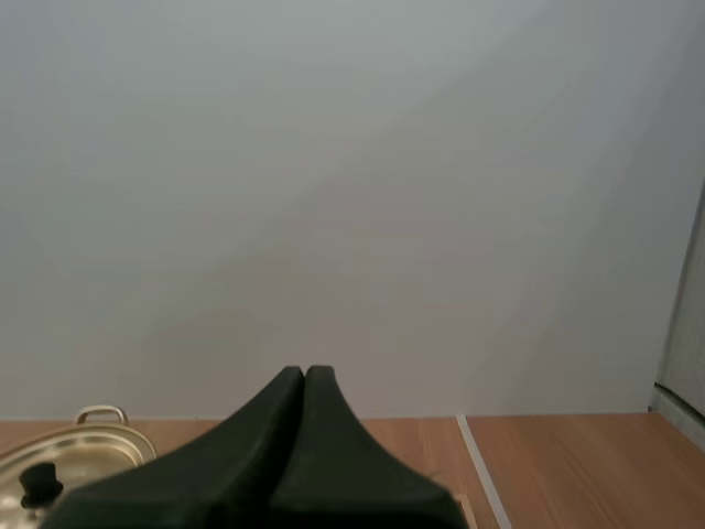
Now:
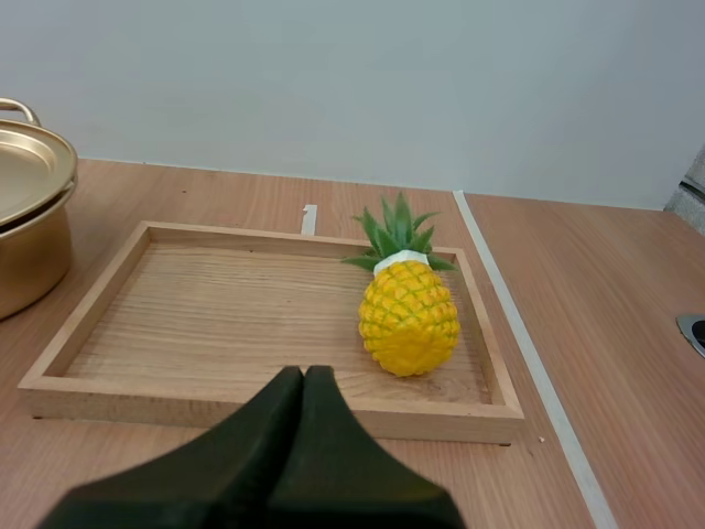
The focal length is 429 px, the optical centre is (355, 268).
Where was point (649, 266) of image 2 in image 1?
[642, 484]
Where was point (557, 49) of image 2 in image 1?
[517, 306]
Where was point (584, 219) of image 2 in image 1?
[576, 434]
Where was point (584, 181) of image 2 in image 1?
[569, 396]
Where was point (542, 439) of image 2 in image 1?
out of view
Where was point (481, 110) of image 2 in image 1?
[467, 353]
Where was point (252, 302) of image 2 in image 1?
out of view
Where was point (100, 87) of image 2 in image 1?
[166, 366]
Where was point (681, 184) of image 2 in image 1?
[656, 385]
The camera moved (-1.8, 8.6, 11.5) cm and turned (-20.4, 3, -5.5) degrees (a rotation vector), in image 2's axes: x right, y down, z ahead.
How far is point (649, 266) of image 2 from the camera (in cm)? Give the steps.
Same point in image 1: (642, 484)
Lens distortion: small
Corrected for the turn = (642, 484) rotated by (20.4, -3, 5.5) degrees = (570, 333)
Shift in x = 570 − 649 = -79 px
Pixels from centre = 570 − 355 = 215 px
Depth = (focal length × move right − pixels from centre × move ahead) ÷ shift = (429 × (-1.8) − 215 × 11.5) ÷ (-79) = (-772.2 − 2472.5) ÷ (-79) = -3244.7 ÷ (-79) = 41.1 cm
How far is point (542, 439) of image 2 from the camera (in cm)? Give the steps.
Same point in image 1: out of view, so can't triangulate
Estimated depth ≈ 24.4 cm
